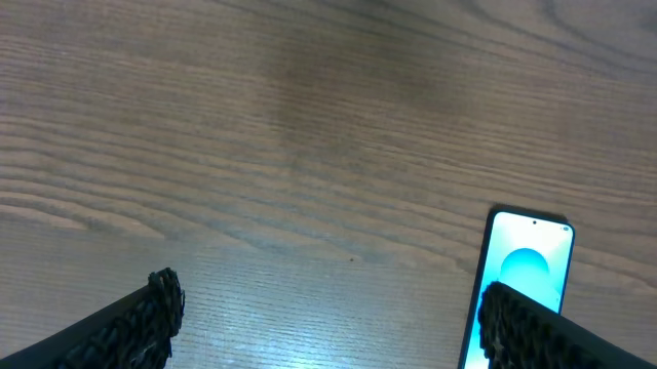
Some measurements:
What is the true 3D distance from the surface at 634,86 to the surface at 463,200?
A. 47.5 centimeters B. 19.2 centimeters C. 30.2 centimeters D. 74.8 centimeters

B.

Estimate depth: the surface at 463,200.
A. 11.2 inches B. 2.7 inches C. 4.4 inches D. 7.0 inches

A.

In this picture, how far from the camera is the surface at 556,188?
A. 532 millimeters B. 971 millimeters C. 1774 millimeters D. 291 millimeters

D.

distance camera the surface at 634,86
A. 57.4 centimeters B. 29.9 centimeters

B.

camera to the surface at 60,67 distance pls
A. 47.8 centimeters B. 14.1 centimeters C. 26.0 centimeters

C.

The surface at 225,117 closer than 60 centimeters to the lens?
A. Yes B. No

A.

